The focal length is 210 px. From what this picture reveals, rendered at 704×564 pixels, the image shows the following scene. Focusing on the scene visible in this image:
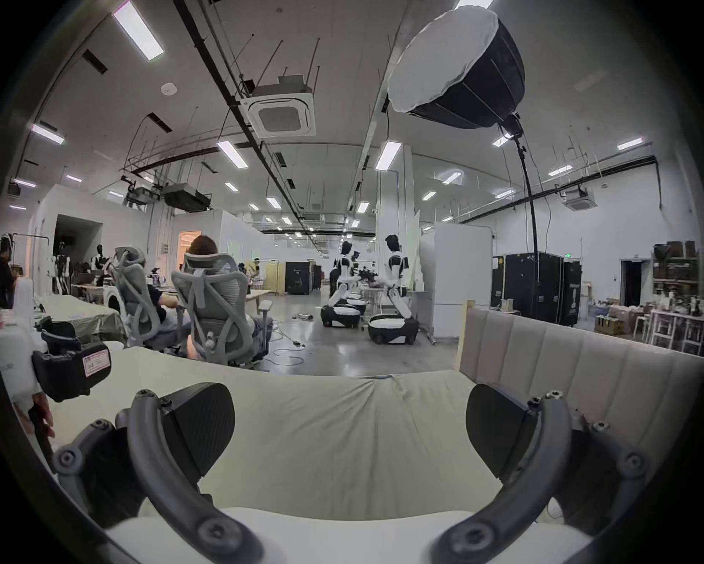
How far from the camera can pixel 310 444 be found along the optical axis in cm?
47.3

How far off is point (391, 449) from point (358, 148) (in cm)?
671.9

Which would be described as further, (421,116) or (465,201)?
(465,201)

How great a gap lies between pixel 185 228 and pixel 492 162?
1054.4 cm

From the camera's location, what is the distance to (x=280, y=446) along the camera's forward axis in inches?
17.54

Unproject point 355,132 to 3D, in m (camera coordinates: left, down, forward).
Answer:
(-0.089, -4.000, 4.667)

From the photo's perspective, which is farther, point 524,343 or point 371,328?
point 371,328

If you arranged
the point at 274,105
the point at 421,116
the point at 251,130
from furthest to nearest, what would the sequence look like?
the point at 251,130 > the point at 274,105 > the point at 421,116

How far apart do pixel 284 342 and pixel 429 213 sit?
6364 millimetres

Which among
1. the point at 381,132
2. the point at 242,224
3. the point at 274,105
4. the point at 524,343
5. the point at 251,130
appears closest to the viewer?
the point at 524,343

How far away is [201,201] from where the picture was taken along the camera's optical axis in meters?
5.399

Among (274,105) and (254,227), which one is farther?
(254,227)

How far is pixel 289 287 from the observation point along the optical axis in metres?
7.345

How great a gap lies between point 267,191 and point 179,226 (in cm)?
344.1

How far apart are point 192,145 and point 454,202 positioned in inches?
336.89

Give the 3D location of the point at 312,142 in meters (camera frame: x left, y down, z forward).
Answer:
(1.171, -4.178, 5.265)

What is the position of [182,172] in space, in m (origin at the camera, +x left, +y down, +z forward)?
(5.695, -3.676, 4.789)

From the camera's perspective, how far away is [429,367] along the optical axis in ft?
6.584

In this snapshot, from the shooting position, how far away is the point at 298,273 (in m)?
7.406

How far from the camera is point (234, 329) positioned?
1.149 metres

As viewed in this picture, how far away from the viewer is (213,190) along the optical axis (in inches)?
231.89

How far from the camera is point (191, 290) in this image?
3.110ft

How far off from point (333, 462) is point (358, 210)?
7.191 m
